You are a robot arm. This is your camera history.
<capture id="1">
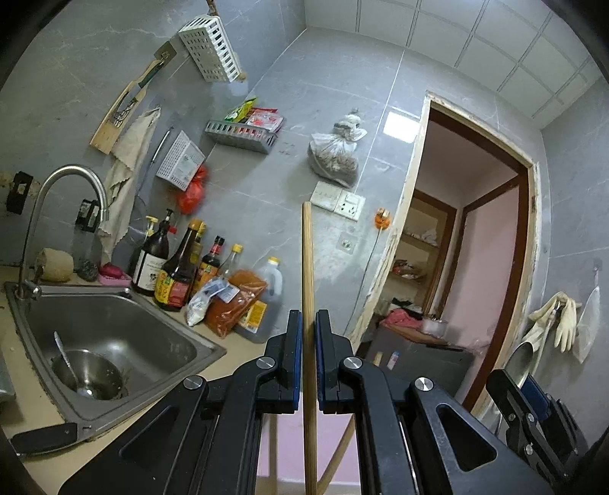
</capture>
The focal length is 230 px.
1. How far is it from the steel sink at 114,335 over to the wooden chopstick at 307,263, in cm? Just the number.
61.3
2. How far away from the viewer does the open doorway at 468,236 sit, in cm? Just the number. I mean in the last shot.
164.2
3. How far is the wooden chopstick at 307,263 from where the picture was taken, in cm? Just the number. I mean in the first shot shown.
14.4
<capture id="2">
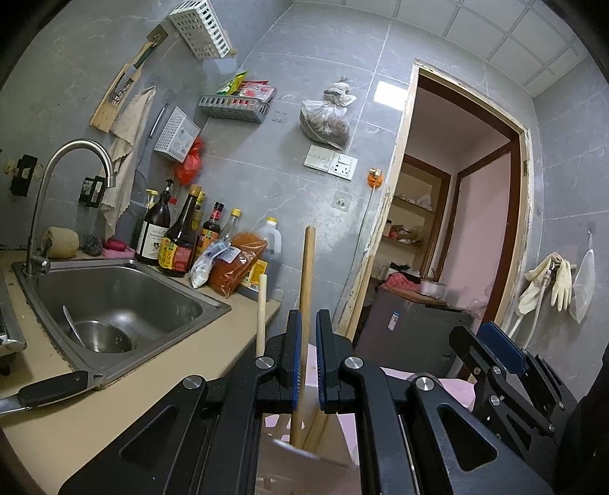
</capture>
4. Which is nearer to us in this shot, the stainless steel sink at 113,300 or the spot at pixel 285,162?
stainless steel sink at 113,300
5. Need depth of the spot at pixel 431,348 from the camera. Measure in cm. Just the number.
111.5
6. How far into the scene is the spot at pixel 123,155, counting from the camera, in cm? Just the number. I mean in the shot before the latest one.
41.2
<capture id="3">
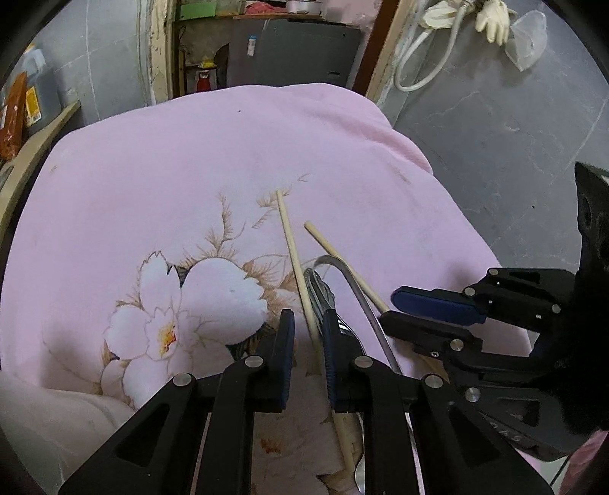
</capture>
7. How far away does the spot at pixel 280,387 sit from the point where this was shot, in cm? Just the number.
6.9
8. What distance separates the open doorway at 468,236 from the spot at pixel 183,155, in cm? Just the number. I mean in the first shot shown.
205.8
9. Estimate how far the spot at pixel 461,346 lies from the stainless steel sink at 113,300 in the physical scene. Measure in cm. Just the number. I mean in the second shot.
69.6
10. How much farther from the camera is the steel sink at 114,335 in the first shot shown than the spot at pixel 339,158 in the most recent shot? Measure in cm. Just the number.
22.7
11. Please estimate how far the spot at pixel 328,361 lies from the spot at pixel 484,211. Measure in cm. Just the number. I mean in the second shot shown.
179.5
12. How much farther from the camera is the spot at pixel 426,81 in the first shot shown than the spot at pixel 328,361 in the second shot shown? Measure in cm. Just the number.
72.2
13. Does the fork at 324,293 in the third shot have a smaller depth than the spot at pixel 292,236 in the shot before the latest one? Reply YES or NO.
YES
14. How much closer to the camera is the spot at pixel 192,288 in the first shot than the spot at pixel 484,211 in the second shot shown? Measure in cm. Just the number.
62.9
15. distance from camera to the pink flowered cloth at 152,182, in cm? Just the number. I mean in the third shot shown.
14.9
